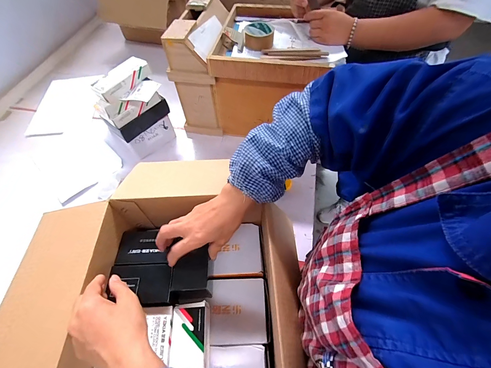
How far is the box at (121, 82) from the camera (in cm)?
65.4
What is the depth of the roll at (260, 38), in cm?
66.2
